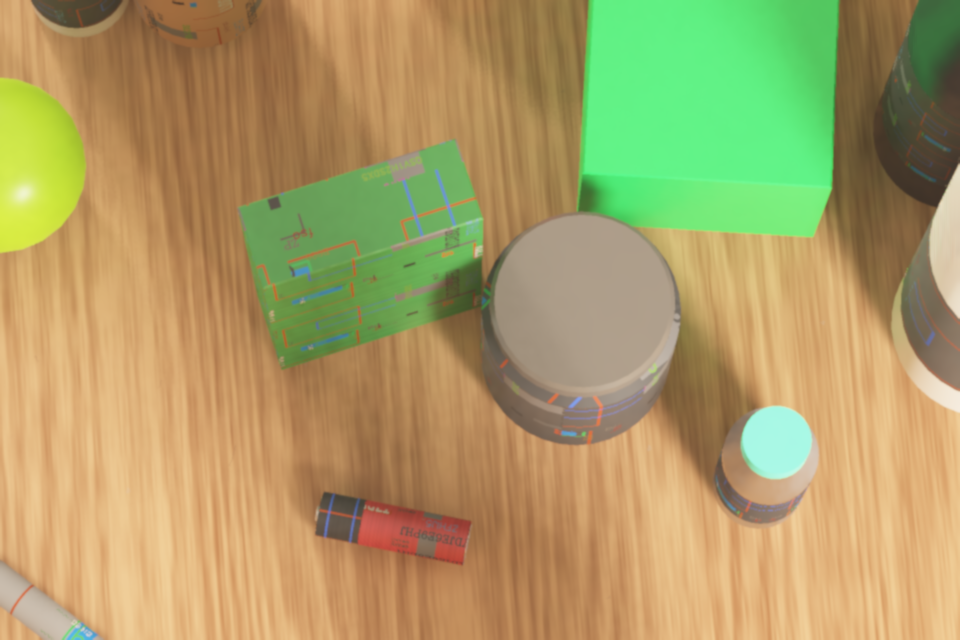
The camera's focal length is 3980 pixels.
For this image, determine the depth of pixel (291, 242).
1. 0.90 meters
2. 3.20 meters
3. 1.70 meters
3.
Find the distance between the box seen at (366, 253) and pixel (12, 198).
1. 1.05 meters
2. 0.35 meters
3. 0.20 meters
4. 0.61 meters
3.
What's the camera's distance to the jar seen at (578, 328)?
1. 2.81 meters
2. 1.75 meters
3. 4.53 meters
2.
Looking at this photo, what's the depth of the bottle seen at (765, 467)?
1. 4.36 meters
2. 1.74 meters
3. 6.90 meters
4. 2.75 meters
2.
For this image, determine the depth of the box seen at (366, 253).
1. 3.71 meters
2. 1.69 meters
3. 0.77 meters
2.
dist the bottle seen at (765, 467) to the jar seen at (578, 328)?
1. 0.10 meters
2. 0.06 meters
1.
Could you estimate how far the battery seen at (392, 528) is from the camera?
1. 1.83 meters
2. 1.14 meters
1.
